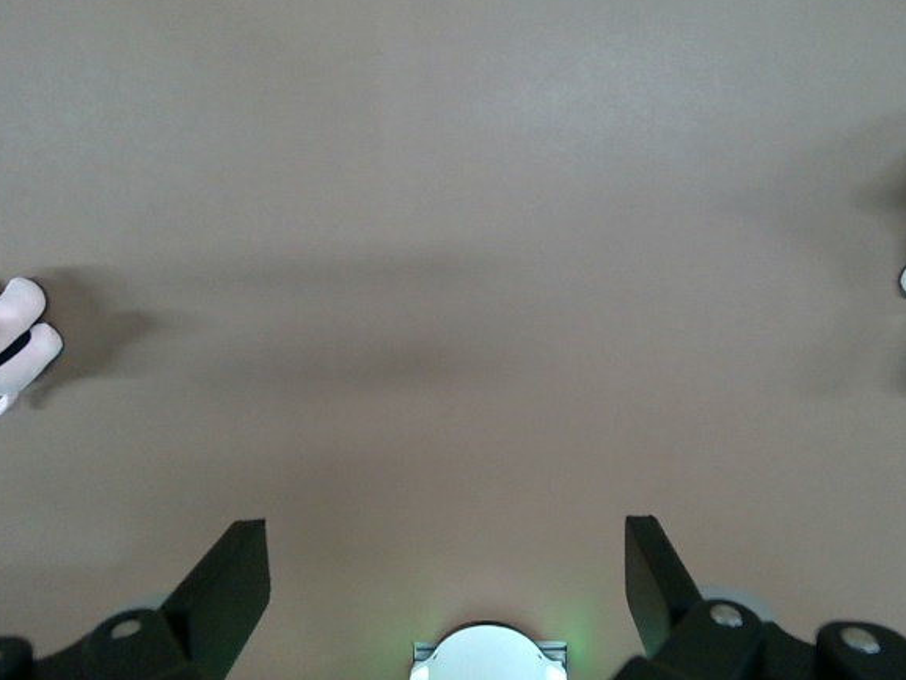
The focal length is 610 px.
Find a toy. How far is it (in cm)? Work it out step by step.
Pixel: (18, 346)
Opposite edges: (21, 278), (21, 388)
Apparent size = 388 - 278 = 110 px
True size: about 11.3 cm
Distance = focal length * true size / apparent size = 610 * 11.3 / 110 = 62.7 cm
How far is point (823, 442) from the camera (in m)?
0.658
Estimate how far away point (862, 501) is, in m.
0.673
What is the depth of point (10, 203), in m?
0.617
